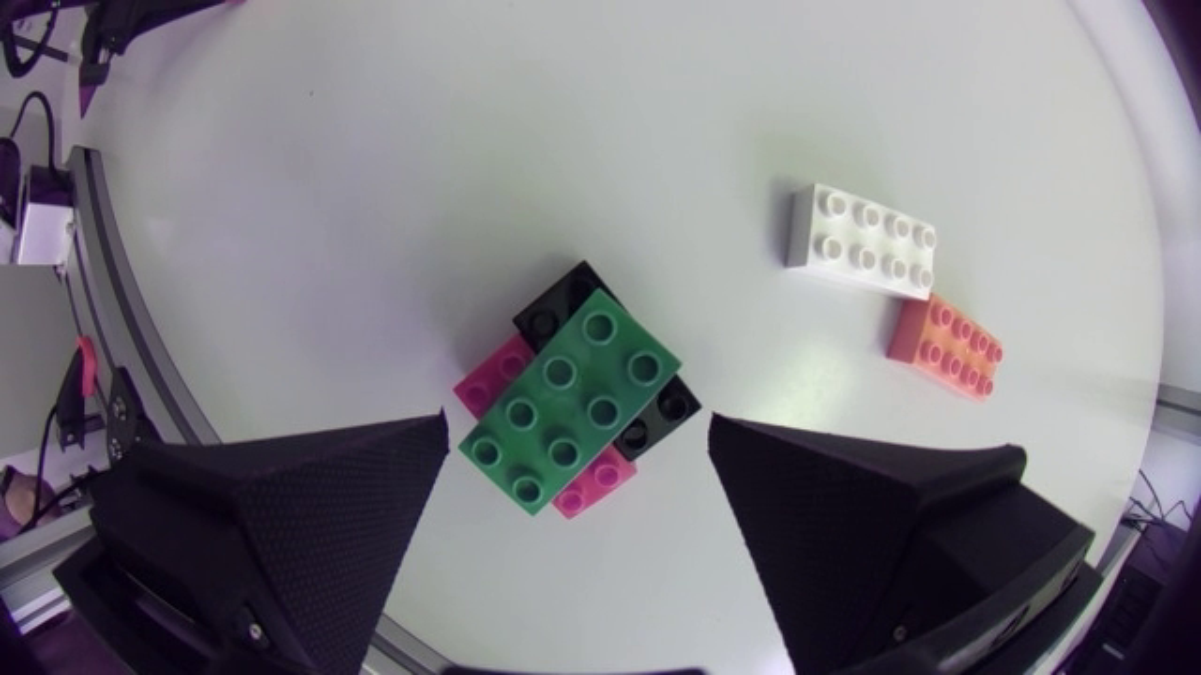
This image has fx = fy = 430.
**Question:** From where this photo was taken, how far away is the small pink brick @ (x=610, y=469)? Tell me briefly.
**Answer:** The depth of the small pink brick @ (x=610, y=469) is 13.7 centimetres.

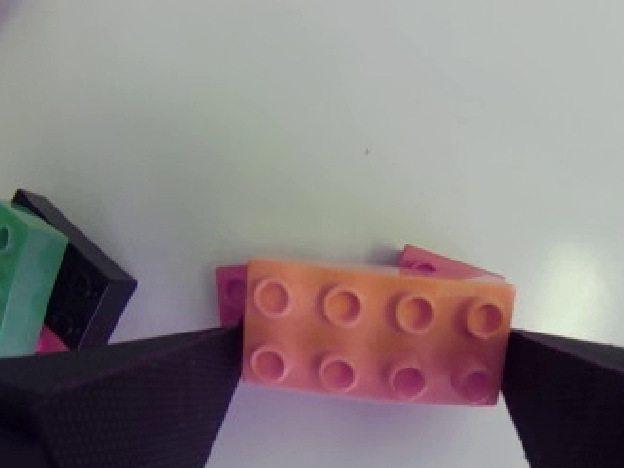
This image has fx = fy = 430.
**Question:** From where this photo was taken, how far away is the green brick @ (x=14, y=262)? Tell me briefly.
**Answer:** The depth of the green brick @ (x=14, y=262) is 9.6 centimetres.

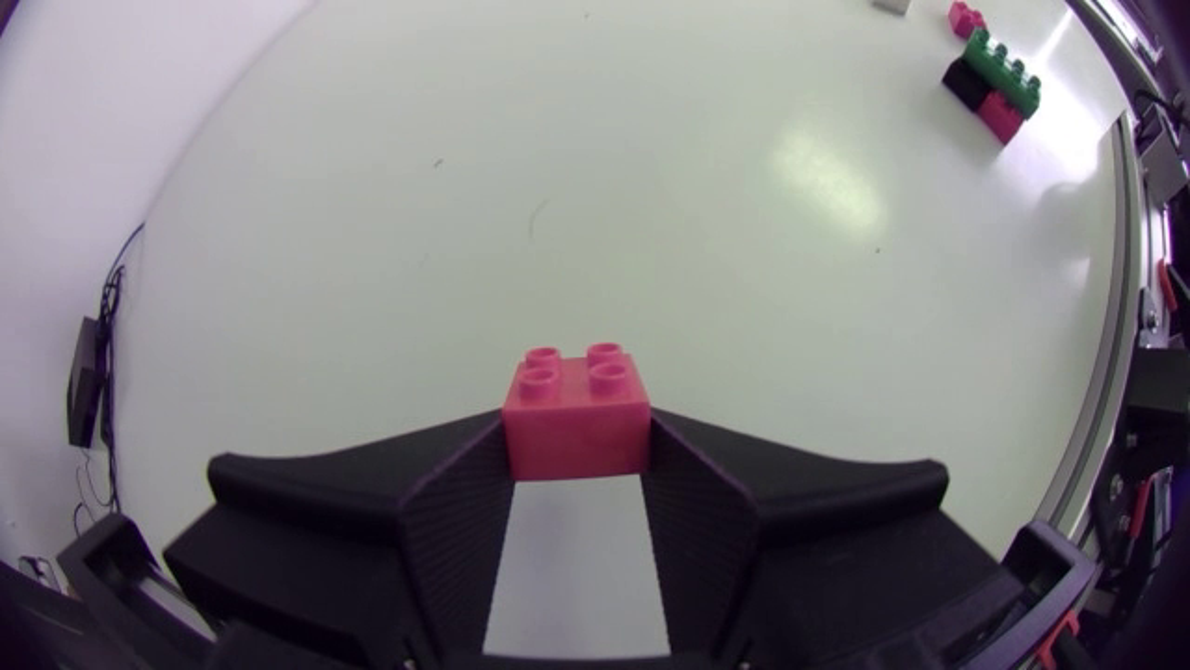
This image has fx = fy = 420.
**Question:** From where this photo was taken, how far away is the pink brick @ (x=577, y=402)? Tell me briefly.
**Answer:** The depth of the pink brick @ (x=577, y=402) is 9.3 centimetres.

